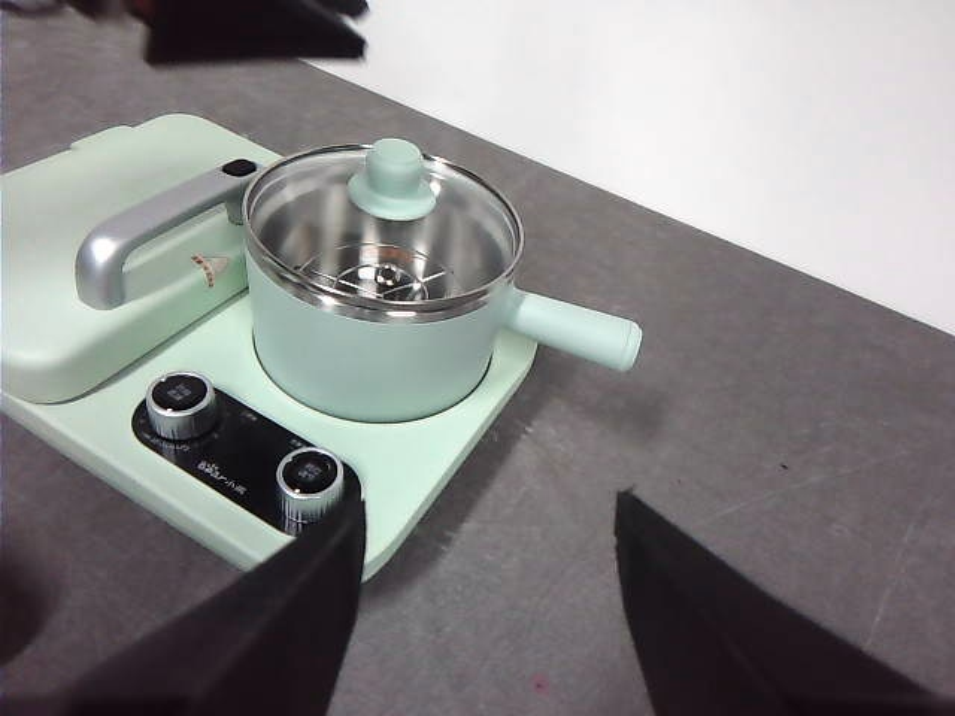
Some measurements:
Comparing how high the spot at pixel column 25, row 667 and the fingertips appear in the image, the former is lower.
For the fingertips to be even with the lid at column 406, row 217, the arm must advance 25.9 centimetres.
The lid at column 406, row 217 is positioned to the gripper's left.
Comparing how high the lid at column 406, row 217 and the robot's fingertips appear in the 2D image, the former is higher.
